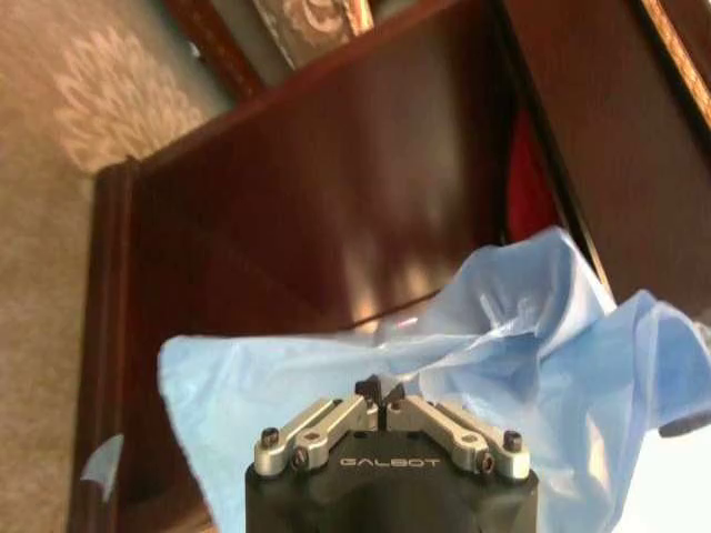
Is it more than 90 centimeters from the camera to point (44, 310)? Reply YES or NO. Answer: NO
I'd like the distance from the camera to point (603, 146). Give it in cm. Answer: ~38.9 centimeters
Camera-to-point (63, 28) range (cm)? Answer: ~61.1 centimeters
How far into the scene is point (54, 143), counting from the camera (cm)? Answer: ~55.1 centimeters
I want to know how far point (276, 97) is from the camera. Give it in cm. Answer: ~53.0 centimeters
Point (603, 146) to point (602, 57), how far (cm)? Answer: ~8.9 centimeters
